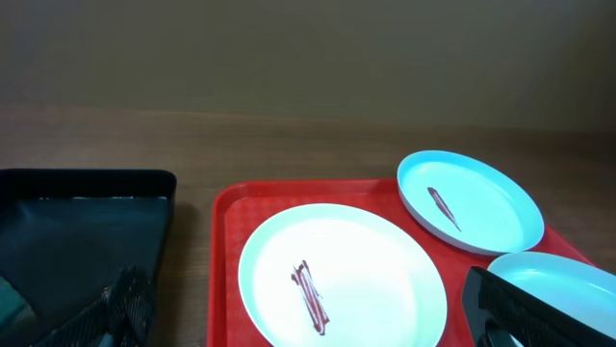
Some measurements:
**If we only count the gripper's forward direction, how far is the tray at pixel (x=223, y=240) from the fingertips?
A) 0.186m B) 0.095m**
A

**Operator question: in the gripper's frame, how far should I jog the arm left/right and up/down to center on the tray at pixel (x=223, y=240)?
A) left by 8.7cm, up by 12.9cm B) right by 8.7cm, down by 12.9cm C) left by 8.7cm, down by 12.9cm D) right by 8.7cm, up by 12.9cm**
C

